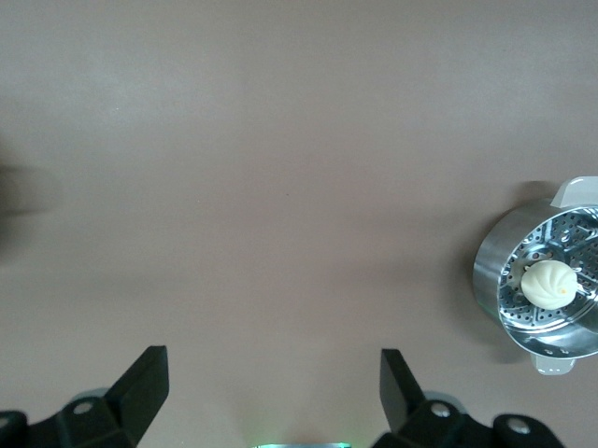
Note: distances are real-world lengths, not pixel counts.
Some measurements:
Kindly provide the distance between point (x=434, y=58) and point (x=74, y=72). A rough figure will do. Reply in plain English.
About 51 centimetres, straight-line.
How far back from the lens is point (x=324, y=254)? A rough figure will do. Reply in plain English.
About 57 centimetres from the camera.
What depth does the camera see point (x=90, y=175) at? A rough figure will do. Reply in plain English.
Estimated at 54 centimetres.
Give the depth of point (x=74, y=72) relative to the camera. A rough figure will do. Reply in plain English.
Point (x=74, y=72) sits about 50 centimetres away.
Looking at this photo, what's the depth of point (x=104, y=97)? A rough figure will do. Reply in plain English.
Estimated at 51 centimetres.
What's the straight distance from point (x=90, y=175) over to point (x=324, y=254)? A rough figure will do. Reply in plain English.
Straight line: 37 centimetres.
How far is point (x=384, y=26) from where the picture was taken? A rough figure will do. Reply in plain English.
Its depth is about 50 centimetres.
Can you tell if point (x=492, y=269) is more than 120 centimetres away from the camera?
No.
